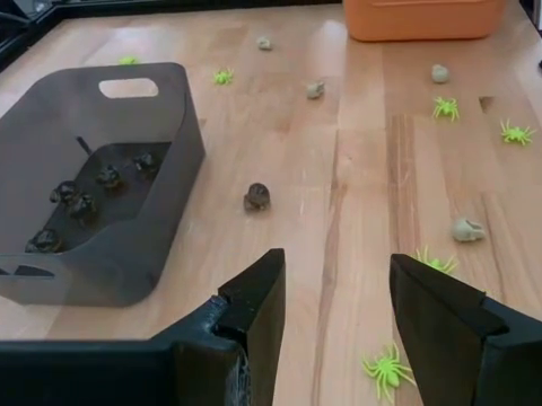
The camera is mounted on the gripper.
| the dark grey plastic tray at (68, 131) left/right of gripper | left |
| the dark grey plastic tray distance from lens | 34.5 cm |
